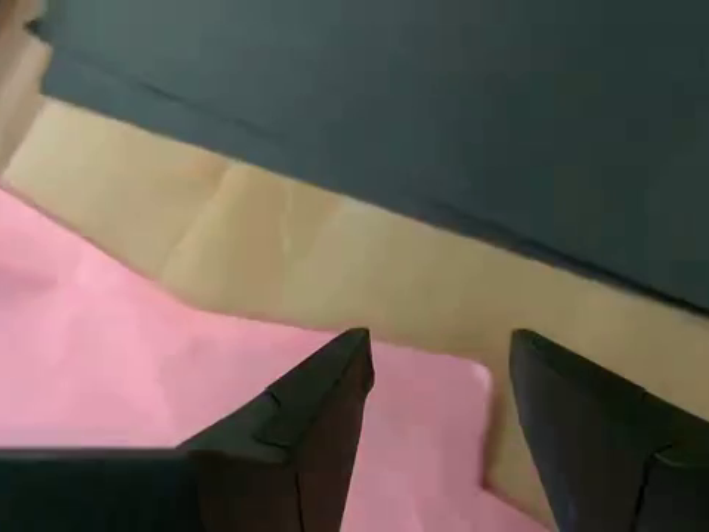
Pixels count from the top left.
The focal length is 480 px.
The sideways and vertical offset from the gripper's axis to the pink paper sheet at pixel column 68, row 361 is 12.5 centimetres to the left and 3.2 centimetres down.
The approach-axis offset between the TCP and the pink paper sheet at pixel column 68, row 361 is 5.0 centimetres.
